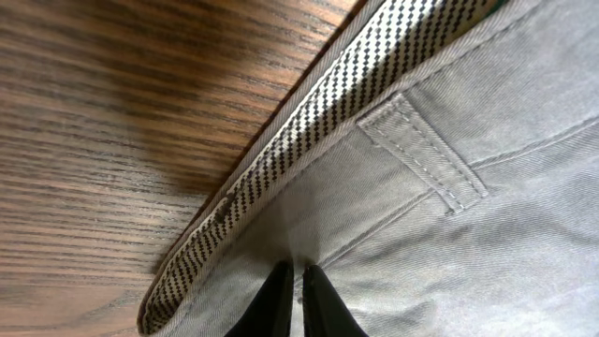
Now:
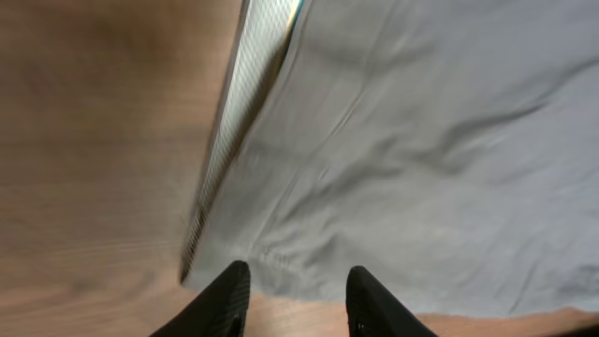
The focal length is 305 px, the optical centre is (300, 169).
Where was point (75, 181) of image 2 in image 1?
[28, 91]
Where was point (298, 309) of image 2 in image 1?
out of view
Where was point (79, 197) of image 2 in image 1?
[28, 130]
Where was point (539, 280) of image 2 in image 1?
out of view
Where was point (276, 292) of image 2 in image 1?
out of view
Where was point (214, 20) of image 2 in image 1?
out of view
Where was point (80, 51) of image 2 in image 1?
out of view
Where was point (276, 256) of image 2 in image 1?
hidden
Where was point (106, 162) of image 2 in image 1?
[117, 68]
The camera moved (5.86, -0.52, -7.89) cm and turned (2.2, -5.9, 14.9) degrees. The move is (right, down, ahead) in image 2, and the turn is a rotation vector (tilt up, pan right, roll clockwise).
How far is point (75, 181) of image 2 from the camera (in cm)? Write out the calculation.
In image 1: (28, 91)
Lens distortion: small
Corrected for the turn = (28, 91) rotated by (-2.2, 5.9, -14.9) degrees = (72, 171)
Shift in y = 171 - 181 = -10 px
Pixels from centre = 171 - 169 = 2 px
Depth = (focal length * move down - pixels from centre * move ahead) / shift = (305 * (-0.52) - 2 * (-7.89)) / (-10) = (-158.6 - (-15.78)) / (-10) = -142.82 / (-10) = 14.3 cm
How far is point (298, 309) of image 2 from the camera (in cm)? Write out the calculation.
In image 1: out of view, so can't triangulate
Depth: about 23.3 cm
